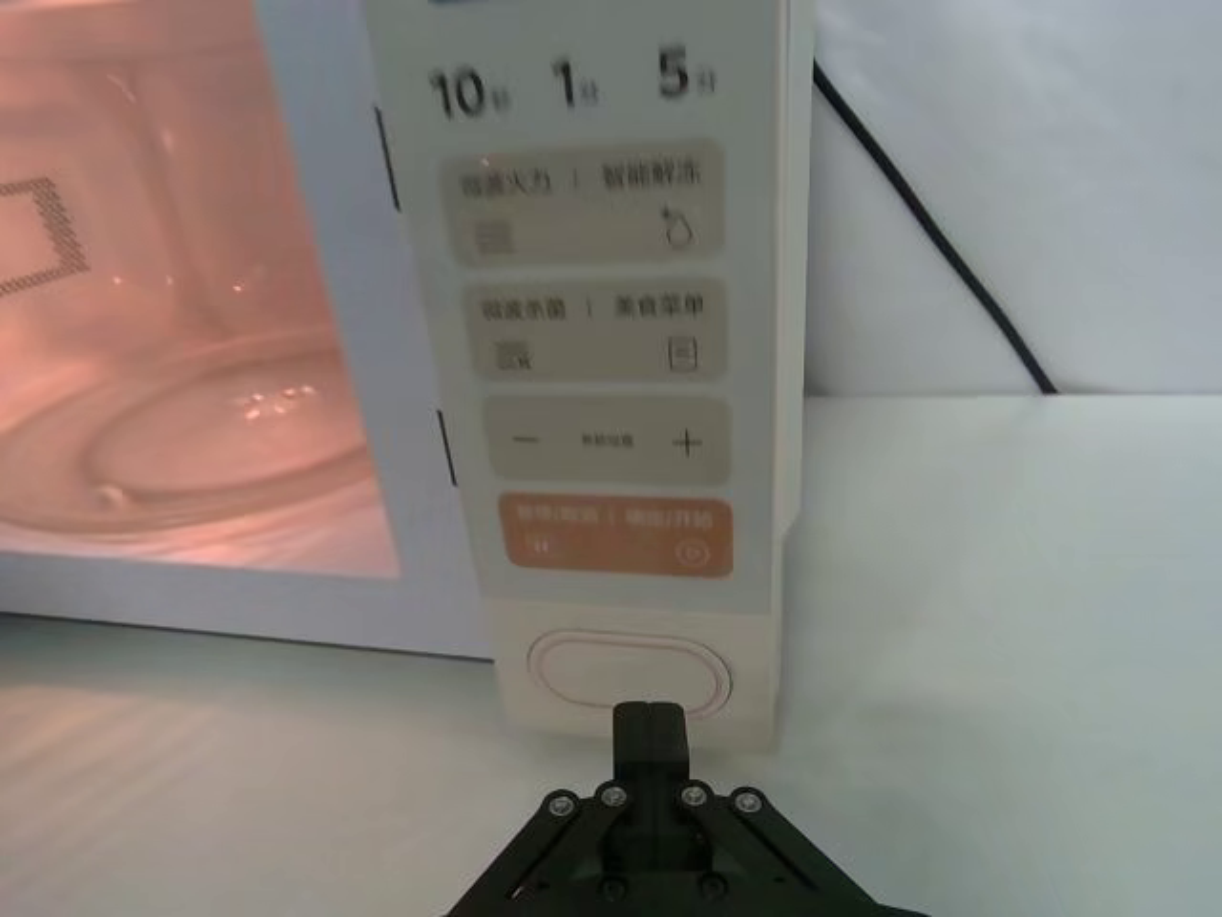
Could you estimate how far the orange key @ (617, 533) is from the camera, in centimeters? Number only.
18.8
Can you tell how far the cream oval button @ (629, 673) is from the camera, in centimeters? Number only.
21.0
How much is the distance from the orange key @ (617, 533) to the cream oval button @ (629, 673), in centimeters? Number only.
4.6
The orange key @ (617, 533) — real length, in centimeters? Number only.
5.9
